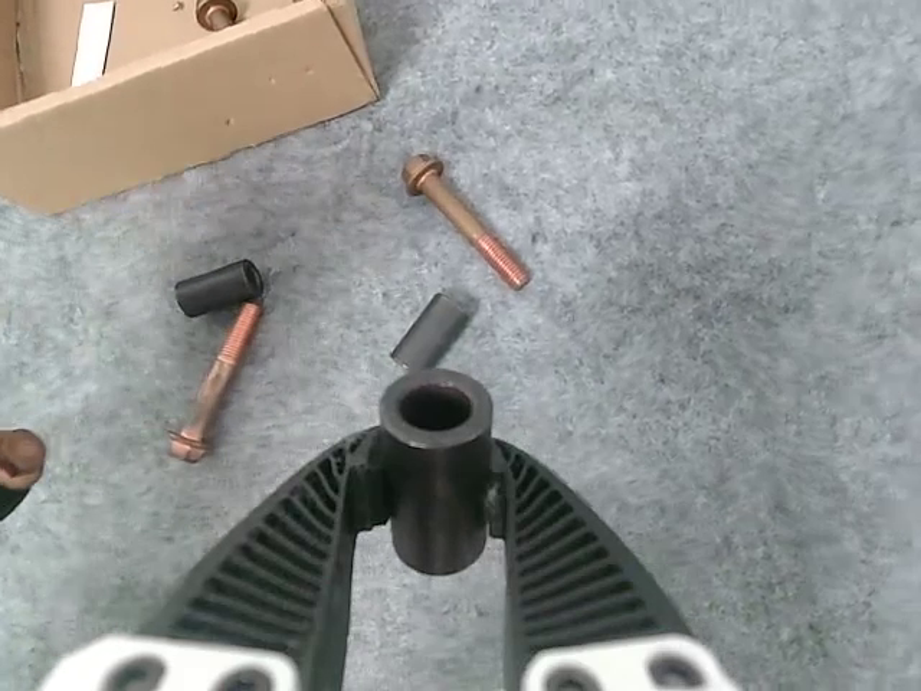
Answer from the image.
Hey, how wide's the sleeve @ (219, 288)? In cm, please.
~1.8 centimetres
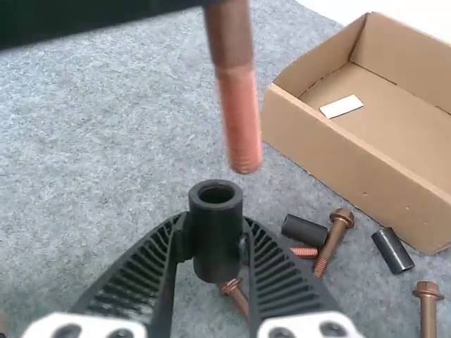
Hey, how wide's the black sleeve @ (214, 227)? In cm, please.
~2.2 centimetres
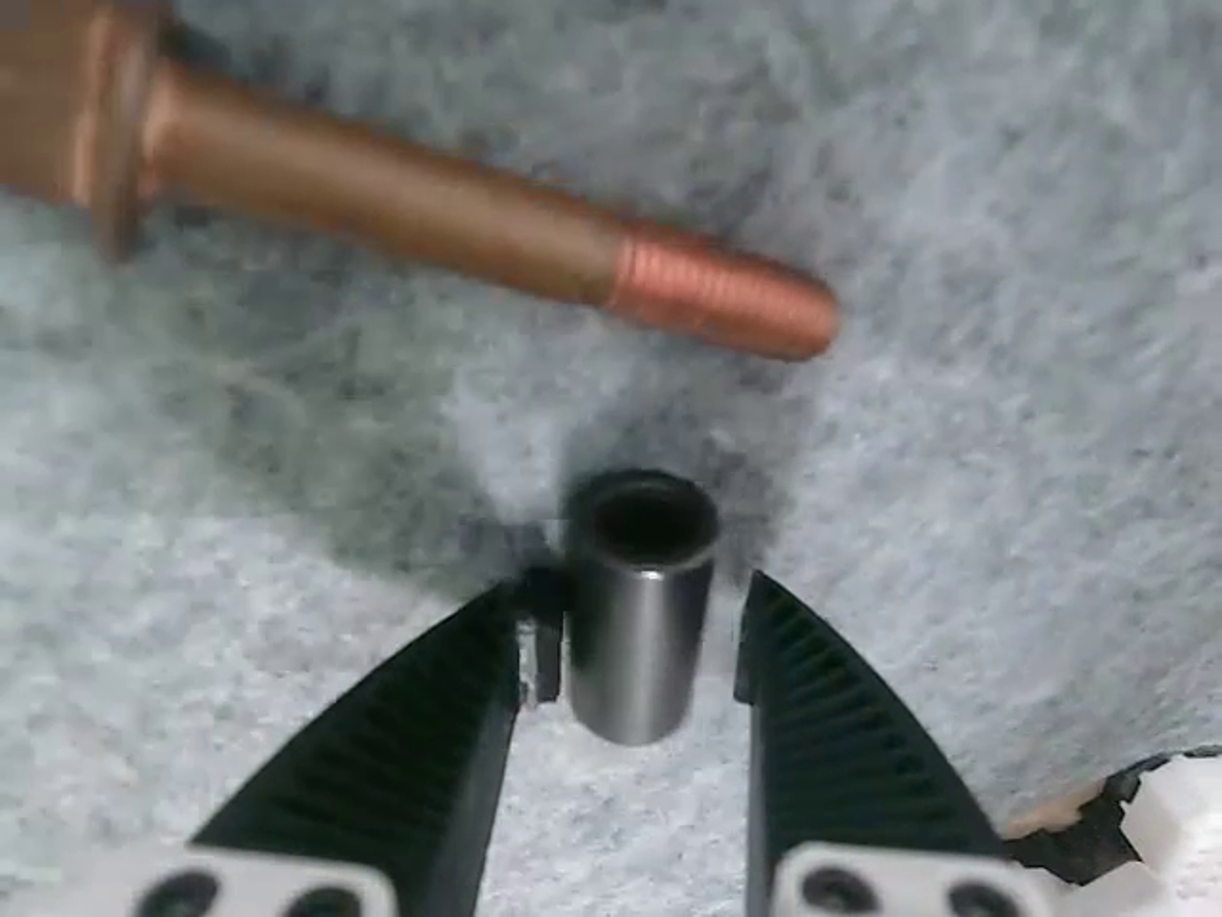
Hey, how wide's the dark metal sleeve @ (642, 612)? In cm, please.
~1.7 centimetres
